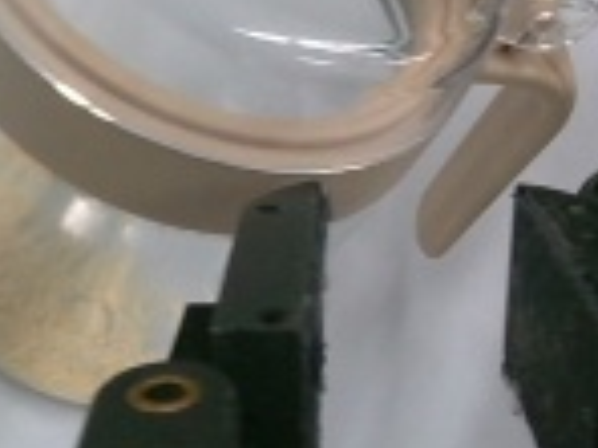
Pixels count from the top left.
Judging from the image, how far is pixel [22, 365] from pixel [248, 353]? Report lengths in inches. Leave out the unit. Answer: 4.5
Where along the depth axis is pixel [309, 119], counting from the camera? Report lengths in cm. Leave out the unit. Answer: 12.6
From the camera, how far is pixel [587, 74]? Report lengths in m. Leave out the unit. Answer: 0.297
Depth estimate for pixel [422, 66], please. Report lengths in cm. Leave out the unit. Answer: 13.3
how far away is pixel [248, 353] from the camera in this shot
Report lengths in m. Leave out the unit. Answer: 0.076
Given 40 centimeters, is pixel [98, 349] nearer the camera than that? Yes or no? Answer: yes
